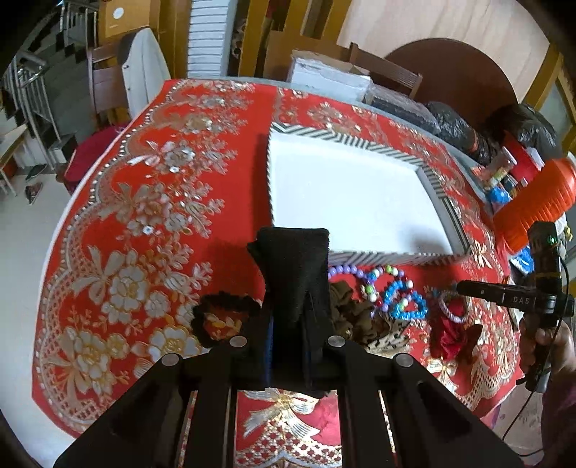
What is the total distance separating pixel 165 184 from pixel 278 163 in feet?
0.541

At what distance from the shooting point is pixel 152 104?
0.364m

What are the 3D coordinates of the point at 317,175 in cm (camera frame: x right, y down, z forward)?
(4.3, -9.8, 31.8)

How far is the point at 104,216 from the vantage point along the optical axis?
213 millimetres

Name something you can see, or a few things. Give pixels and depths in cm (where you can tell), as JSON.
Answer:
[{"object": "orange container", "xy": [536, 201]}, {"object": "white box", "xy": [327, 77], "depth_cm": 56.2}, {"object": "red hair tie", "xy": [451, 336]}, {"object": "black scrunchie", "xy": [219, 316], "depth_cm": 19.5}, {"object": "red embroidered cloth", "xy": [151, 223], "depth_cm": 22.6}, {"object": "white garment", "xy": [140, 72]}]

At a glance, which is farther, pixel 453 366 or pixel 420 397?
pixel 453 366

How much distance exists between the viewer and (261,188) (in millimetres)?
287

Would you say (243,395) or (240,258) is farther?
(240,258)

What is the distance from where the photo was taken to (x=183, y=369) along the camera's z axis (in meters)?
0.064

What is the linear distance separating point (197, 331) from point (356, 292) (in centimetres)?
17.2

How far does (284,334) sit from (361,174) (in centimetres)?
31.7

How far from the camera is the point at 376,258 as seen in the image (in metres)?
0.236

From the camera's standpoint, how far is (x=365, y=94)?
0.598 m

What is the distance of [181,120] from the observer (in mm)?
340

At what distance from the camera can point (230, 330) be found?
0.624 ft

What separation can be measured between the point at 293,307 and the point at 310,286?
16 mm

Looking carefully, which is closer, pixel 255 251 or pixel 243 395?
pixel 255 251

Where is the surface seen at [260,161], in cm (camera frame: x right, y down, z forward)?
(-4.1, -12.0, 31.5)
